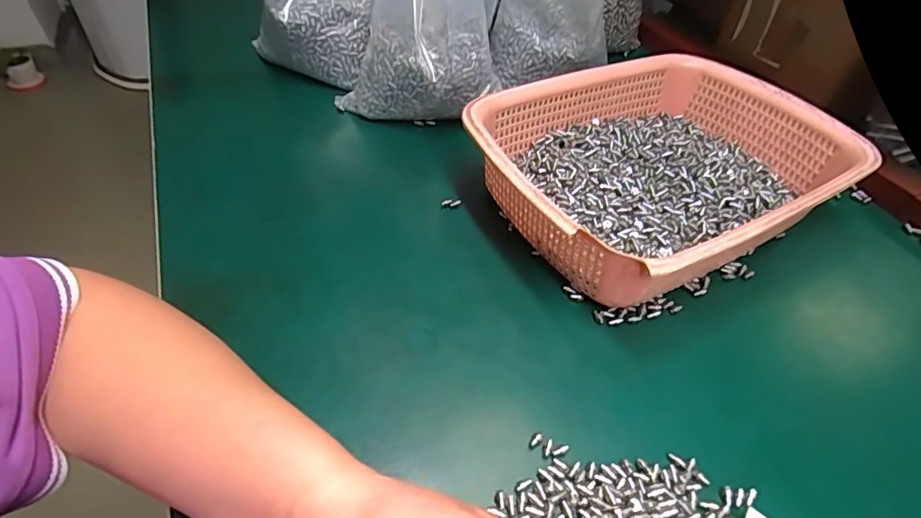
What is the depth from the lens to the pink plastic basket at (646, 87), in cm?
42.4
